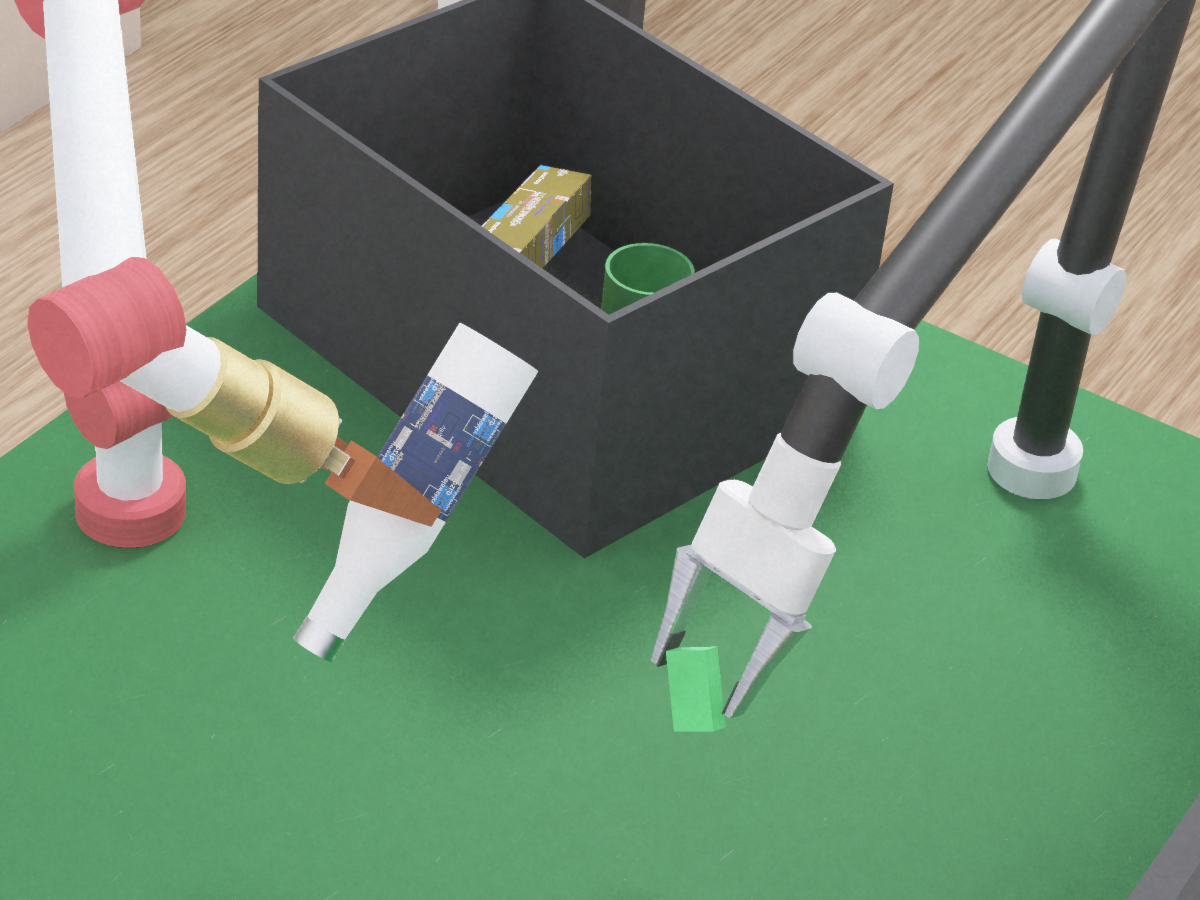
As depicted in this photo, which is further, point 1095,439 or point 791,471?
point 1095,439

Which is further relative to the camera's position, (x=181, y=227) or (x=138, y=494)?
(x=181, y=227)

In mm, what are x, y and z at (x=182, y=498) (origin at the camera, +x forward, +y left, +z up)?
(2088, 310, -36)

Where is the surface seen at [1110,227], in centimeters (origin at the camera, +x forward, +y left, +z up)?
(207.9, -37.7, 16.4)

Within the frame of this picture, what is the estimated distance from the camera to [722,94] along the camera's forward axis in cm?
224.4

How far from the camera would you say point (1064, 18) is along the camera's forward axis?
418.0 cm

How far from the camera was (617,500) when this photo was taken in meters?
2.105

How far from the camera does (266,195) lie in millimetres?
2250

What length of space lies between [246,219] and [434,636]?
1658mm

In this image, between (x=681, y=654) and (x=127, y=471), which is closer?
(x=681, y=654)

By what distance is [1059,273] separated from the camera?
82.75 inches

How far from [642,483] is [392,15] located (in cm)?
204.4

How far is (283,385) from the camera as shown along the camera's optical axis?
5.603 ft

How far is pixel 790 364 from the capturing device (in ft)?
7.147

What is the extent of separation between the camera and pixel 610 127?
236.6 centimetres

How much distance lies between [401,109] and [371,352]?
22.4cm

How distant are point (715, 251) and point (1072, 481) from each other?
353 millimetres
